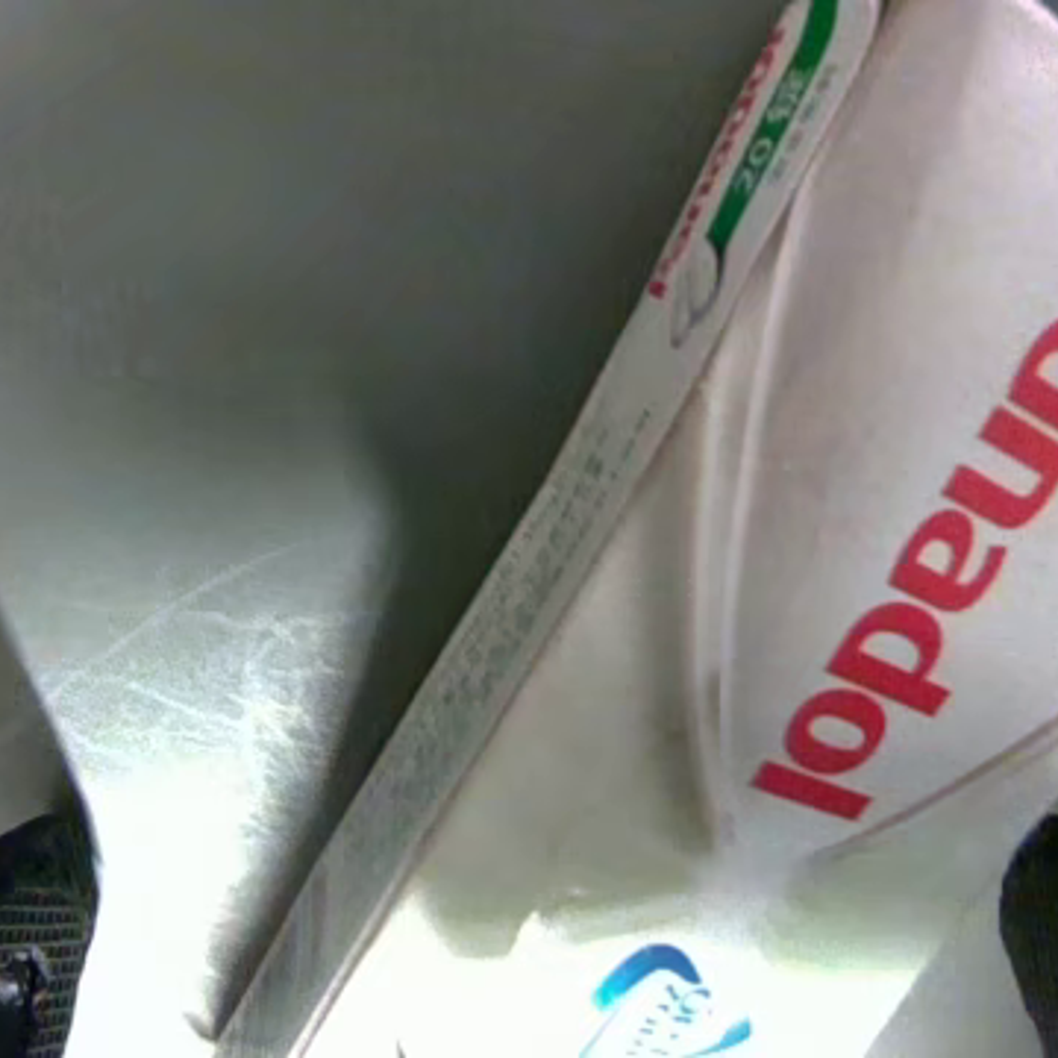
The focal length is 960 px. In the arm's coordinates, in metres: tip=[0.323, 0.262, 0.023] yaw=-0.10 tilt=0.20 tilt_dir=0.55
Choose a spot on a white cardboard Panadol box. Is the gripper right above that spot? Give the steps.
White cardboard Panadol box: pixel (997, 362)
Spot straight below the gripper: (529, 867)
Offset right in the image: about 0.031 m
Offset up in the image: about 0.052 m
Image right, in the arm's axes = (cos(yaw), sin(yaw)) = (cos(-0.10), sin(-0.10)) = (0.995, -0.100)
Image up, in the arm's axes = (-sin(yaw), cos(yaw)) = (0.100, 0.995)
Move = offset right * image right + offset up * image up = 0.031 * (0.995, -0.100) + 0.052 * (0.100, 0.995) = (0.036, 0.049) m
Target = tip + move = (0.323, 0.262) + (0.036, 0.049) = (0.359, 0.311) m
Length of the move = sqrt(0.036^2 + 0.049^2) = 0.061 m
Lined up (within 0.02 m)? 0.061 >= 0.02, so no
